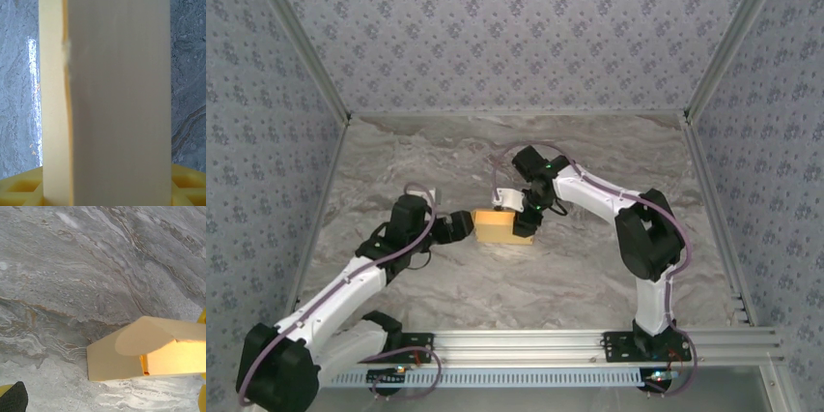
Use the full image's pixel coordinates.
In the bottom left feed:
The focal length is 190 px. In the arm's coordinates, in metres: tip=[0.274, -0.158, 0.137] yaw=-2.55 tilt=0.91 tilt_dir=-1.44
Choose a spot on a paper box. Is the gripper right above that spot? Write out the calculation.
Paper box: at (169, 354)
Where the gripper would land: (52, 392)
Offset right in the picture ≈ 0.059 m
Offset up in the picture ≈ 0.028 m
Picture right, in the arm's axes = (cos(yaw), sin(yaw)) = (cos(-2.55), sin(-2.55)) = (-0.830, -0.558)
Picture up, in the arm's axes = (-sin(yaw), cos(yaw)) = (0.558, -0.830)
Move = offset right × picture right + offset up × picture up = 0.059 × (-0.830, -0.558) + 0.028 × (0.558, -0.830) = (-0.033, -0.056) m
Goal = tip + move = (0.274, -0.158) + (-0.033, -0.056) = (0.241, -0.214) m
Length of the move = √((-0.033)² + (-0.056)²) = 0.065 m
Lined up (within 0.02 m)? 0.065 ≥ 0.02, so no
